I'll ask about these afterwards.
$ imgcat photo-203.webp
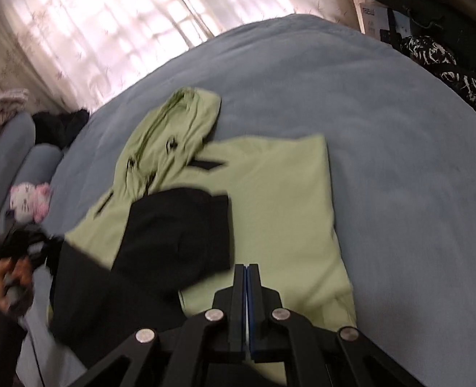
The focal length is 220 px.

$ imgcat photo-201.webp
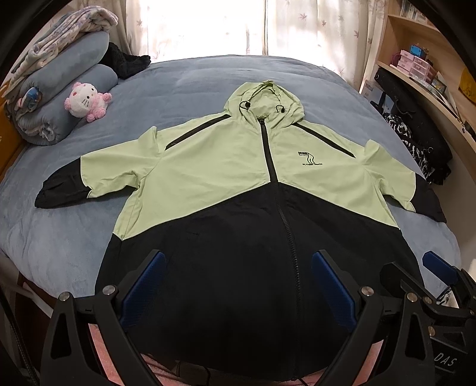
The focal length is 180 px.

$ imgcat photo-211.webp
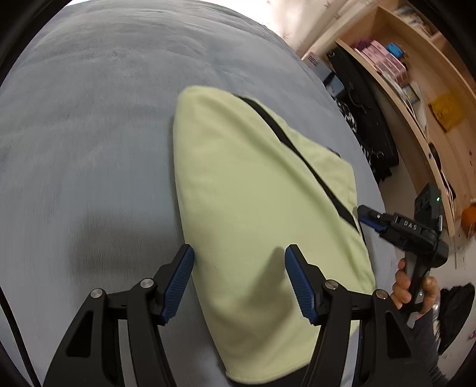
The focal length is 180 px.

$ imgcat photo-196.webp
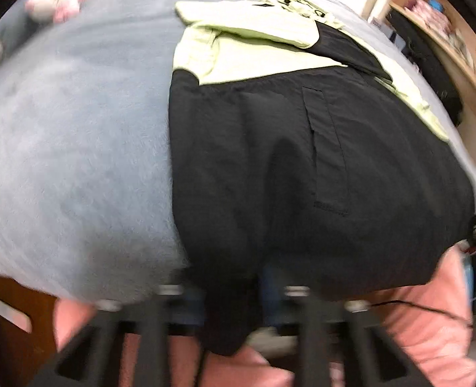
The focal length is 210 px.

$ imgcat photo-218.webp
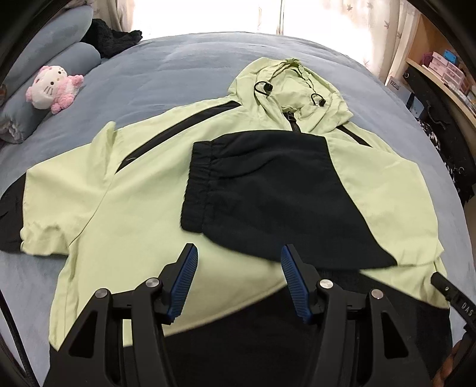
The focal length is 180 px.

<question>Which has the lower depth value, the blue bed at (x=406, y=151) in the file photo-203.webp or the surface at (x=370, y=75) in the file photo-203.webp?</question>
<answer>The blue bed at (x=406, y=151) in the file photo-203.webp.</answer>
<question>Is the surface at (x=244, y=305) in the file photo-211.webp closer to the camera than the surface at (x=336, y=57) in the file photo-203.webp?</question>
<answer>Yep.</answer>
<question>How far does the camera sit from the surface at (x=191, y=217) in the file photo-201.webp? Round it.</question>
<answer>Approx. 29 centimetres.</answer>
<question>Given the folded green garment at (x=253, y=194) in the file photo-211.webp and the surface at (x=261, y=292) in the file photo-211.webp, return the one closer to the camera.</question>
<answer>The surface at (x=261, y=292) in the file photo-211.webp.</answer>
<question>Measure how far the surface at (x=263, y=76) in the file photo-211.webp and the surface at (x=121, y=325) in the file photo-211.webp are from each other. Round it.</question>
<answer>Approx. 44 centimetres.</answer>
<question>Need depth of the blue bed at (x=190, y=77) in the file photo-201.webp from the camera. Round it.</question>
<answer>Approx. 70 centimetres.</answer>
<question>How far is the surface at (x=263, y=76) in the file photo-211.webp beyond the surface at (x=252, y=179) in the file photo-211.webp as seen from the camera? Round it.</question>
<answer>Approx. 18 centimetres.</answer>
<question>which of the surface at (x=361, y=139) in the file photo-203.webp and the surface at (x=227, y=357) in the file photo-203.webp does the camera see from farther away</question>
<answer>The surface at (x=361, y=139) in the file photo-203.webp.</answer>
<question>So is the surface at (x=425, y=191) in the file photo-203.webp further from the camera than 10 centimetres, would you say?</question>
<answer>Yep.</answer>
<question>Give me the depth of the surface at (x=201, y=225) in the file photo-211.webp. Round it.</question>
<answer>Approx. 12 centimetres.</answer>
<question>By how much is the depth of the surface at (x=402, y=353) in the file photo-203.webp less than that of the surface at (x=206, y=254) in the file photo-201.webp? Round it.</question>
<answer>13 centimetres.</answer>
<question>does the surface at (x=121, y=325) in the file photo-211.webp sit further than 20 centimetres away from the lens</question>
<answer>Nope.</answer>
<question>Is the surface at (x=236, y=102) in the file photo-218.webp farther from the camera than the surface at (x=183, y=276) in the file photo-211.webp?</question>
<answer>Yep.</answer>
